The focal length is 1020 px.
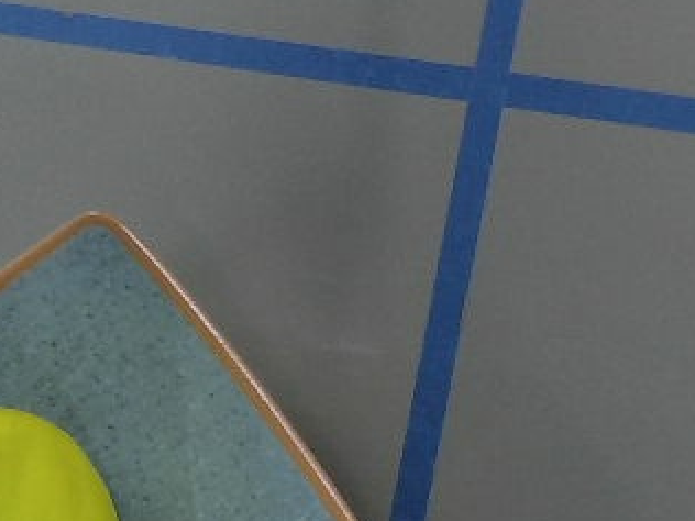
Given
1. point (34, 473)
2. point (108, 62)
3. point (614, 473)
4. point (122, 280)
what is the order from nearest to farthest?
point (34, 473) < point (122, 280) < point (614, 473) < point (108, 62)

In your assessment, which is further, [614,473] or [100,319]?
[614,473]

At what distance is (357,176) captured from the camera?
30.5 centimetres

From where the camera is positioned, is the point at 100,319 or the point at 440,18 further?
the point at 440,18

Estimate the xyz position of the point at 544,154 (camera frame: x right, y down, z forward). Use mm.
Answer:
(57, -30, 298)

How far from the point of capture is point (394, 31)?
1.007 ft

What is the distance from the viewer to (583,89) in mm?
298

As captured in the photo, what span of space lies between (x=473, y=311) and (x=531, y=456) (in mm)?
44

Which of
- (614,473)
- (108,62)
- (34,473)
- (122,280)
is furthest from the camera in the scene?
(108,62)

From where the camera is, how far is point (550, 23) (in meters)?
0.300

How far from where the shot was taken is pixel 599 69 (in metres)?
0.297

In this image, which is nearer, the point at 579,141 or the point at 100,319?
the point at 100,319

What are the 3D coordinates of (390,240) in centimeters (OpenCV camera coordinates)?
(1.3, -0.6, 30.3)

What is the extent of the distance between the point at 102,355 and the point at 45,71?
0.112 meters

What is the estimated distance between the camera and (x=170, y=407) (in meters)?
0.255

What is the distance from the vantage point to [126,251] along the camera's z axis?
246mm

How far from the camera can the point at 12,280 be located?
0.253 m

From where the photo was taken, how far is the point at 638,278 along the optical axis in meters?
0.292

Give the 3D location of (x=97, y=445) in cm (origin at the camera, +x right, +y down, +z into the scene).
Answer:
(-6.6, 4.9, 26.5)

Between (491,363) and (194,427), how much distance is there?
0.091 meters

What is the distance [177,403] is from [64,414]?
3.3 centimetres

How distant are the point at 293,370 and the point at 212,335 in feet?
0.210
